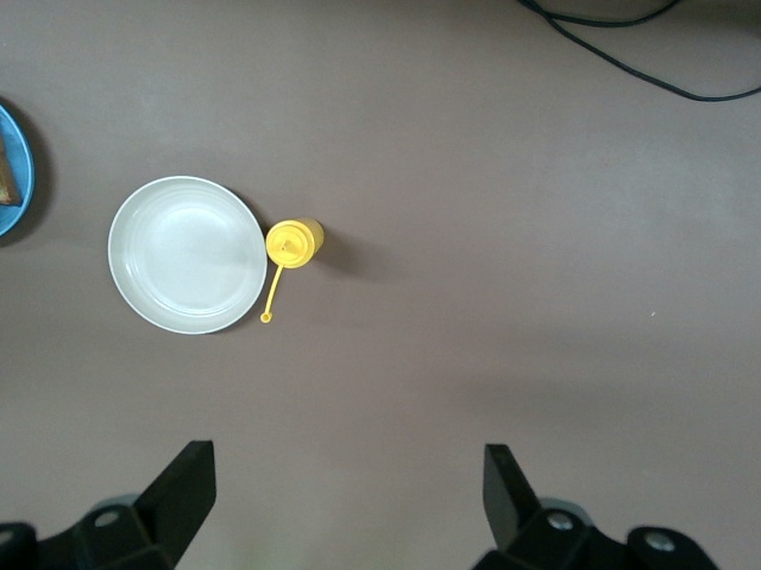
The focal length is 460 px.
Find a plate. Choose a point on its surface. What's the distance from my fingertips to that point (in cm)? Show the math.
Where the fingertips would meet: at (353, 454), depth ~ 16.4 cm
Plate: at (186, 242), depth ~ 58.5 cm
Ahead = object depth - fingertip depth = 58.5 - 16.4 = 42.1 cm
Right of the fingertips ~ -24.1 cm
Down from the fingertips ~ -11.6 cm
Distance = sqrt(ahead**2 + right**2 + down**2) = sqrt(42.1**2 + (-24.1)**2 + (-11.6)**2) = 49.9 cm
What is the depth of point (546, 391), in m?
0.625
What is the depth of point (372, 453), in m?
0.641
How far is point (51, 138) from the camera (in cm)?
57.0
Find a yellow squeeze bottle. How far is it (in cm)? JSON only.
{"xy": [294, 240], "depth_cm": 44.0}
